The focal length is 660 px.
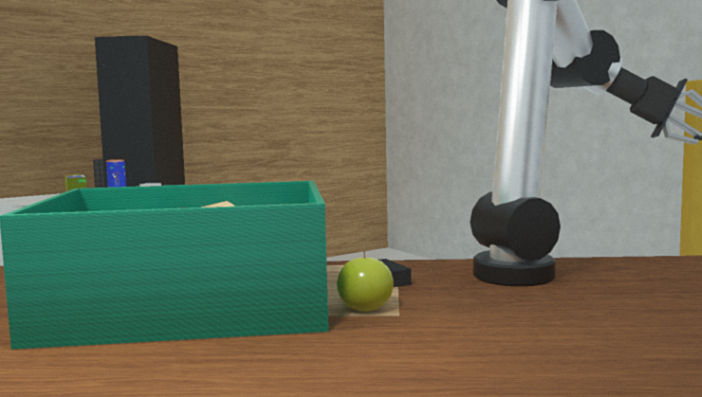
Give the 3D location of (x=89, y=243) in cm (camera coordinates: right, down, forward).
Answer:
(-32.6, 5.6, 81.7)

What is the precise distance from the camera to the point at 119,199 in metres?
1.097

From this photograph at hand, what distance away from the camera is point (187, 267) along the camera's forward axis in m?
0.833

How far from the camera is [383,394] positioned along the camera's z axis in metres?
0.671

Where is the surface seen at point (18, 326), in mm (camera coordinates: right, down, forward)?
(-416, 160, 821)

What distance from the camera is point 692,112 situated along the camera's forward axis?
1.271m

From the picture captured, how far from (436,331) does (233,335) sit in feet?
0.867

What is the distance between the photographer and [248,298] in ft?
2.778

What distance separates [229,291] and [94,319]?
6.77 inches

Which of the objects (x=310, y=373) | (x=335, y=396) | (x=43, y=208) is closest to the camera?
(x=335, y=396)

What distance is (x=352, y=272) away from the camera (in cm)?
92.4

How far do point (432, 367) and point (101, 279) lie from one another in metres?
0.422

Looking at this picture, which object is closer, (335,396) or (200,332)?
(335,396)

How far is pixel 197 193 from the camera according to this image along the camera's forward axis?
3.641 ft

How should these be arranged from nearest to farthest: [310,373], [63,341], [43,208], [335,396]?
1. [335,396]
2. [310,373]
3. [63,341]
4. [43,208]

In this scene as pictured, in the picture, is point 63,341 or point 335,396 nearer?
point 335,396

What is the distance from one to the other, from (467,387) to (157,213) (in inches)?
16.79

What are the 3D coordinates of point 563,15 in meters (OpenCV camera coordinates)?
(0.362, -0.311, 1.116)

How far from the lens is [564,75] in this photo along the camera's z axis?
1253mm

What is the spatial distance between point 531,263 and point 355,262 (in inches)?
12.51

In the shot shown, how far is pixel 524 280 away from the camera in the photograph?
1.060 m

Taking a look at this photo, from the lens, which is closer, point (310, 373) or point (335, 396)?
point (335, 396)

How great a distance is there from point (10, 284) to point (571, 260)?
94.2 centimetres
